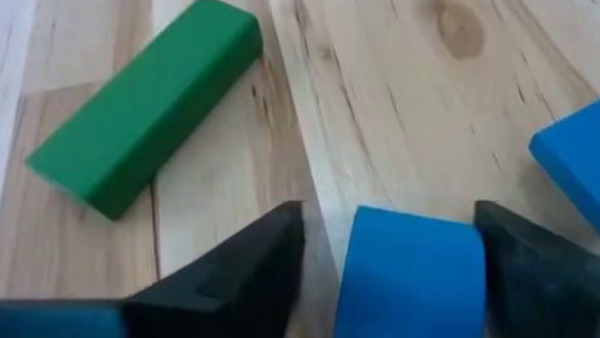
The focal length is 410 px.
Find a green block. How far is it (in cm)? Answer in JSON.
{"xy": [106, 151], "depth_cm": 9.6}
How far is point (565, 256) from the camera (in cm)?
7.3
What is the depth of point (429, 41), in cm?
12.8
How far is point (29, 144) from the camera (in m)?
0.111
